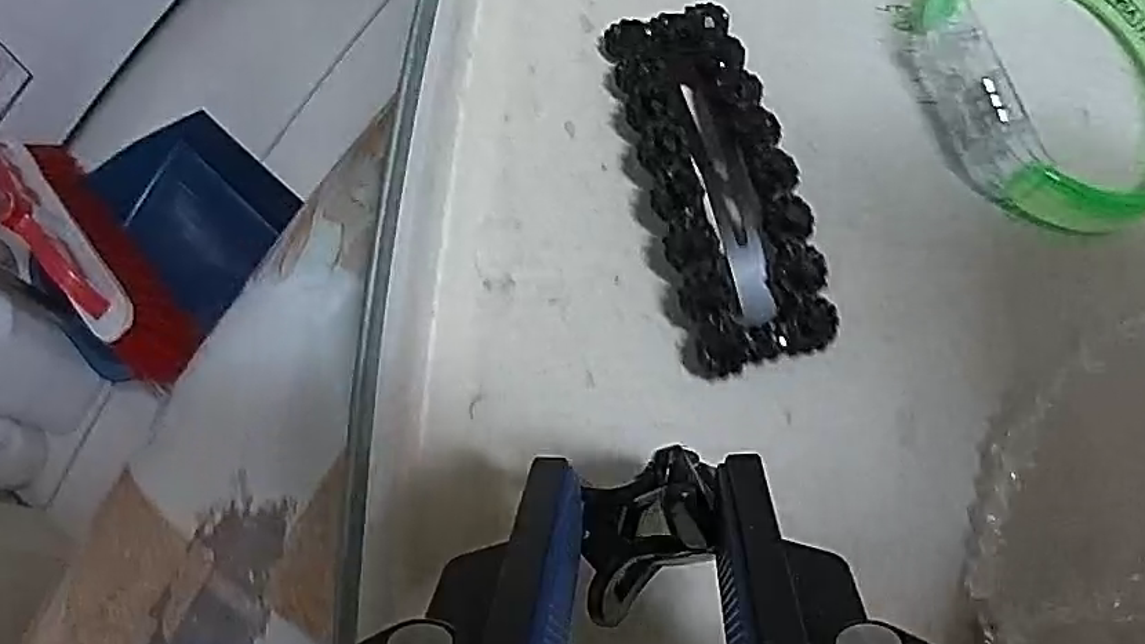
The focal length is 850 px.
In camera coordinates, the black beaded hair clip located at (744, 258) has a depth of 16 cm.
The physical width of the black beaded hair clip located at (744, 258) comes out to 3 cm.
